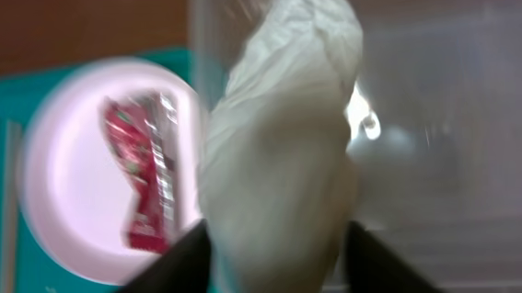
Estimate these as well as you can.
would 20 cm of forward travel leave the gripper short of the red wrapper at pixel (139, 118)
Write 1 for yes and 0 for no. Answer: 0
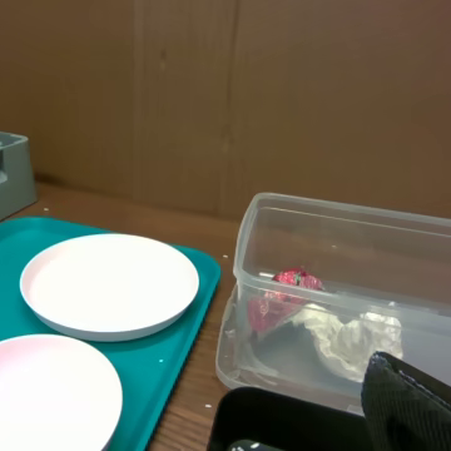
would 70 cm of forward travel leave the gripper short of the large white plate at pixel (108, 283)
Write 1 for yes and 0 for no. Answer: 0
